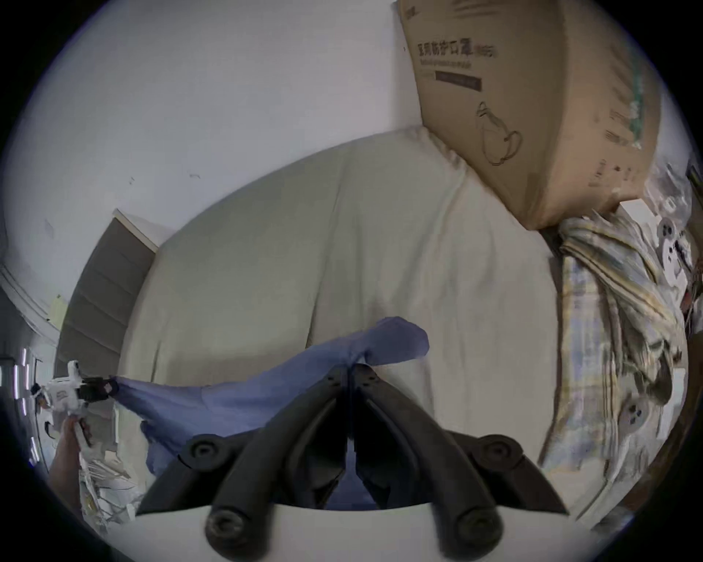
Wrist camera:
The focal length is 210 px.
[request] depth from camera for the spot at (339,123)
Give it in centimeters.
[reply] It's about 59.0 cm away.
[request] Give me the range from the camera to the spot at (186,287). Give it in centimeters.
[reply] Estimated at 48.6 cm.
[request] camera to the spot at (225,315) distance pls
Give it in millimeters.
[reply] It's roughly 372 mm from the lens.
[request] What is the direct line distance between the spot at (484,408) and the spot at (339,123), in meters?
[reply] It comes to 0.834 m.
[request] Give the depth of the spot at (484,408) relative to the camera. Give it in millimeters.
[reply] Somewhere near 179 mm.
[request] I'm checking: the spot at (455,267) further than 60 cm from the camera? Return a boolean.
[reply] false
